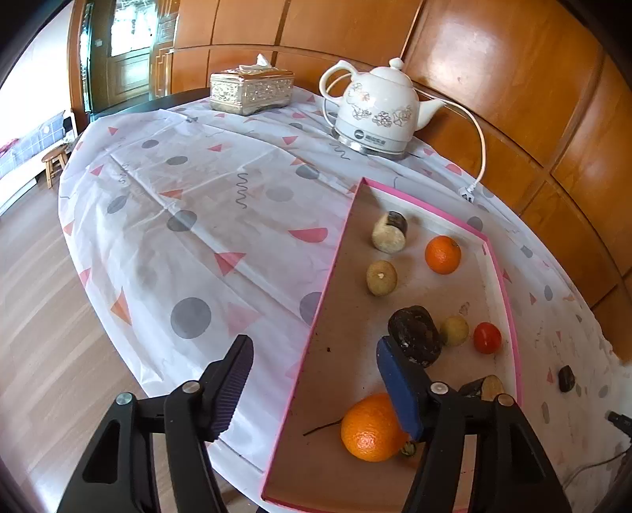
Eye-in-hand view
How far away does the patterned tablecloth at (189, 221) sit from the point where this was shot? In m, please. 0.205
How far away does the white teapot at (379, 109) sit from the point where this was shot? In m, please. 0.327
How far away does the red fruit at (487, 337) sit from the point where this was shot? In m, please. 0.172
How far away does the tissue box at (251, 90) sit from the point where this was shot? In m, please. 0.385
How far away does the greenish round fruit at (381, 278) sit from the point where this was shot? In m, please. 0.183
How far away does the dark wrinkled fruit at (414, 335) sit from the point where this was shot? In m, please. 0.144
